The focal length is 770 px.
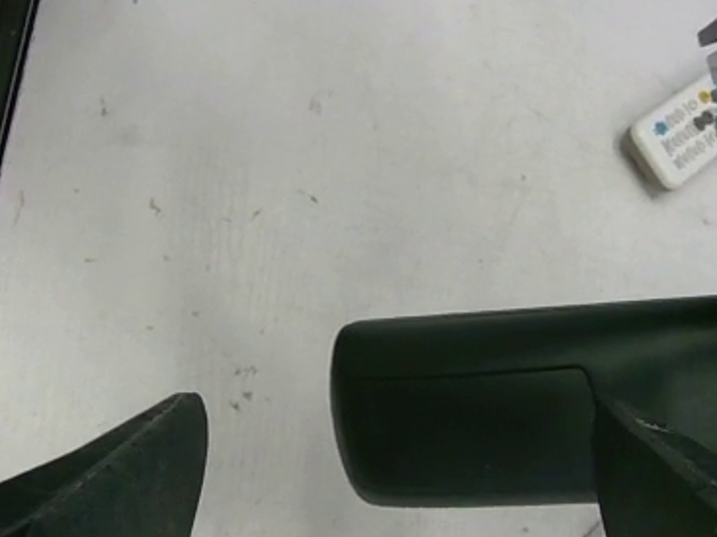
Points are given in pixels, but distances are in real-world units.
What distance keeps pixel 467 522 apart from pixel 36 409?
0.207 metres

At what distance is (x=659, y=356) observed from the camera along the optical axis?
158mm

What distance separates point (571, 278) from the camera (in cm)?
44.7

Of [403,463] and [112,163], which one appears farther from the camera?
[112,163]

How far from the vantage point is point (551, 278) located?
442mm

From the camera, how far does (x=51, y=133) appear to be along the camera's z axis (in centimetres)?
36.2

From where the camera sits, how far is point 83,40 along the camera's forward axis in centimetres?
38.2

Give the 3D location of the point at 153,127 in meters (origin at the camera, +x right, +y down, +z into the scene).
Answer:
(-0.098, -0.067, 0.381)

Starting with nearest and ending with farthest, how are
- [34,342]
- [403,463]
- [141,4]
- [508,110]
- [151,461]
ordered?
[151,461] < [403,463] < [34,342] < [141,4] < [508,110]

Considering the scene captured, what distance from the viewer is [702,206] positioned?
507 millimetres

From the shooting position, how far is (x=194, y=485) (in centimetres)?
14.4

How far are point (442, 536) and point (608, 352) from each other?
0.238 meters

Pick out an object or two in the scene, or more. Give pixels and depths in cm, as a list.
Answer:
- remote (495, 413): 16.4 cm

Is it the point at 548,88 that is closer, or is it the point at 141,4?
the point at 141,4

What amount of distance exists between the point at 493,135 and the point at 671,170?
120mm

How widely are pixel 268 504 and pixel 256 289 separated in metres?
0.101

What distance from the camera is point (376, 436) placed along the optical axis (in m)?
0.172

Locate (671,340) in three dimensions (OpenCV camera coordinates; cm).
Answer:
(6.7, 1.5, 15.9)
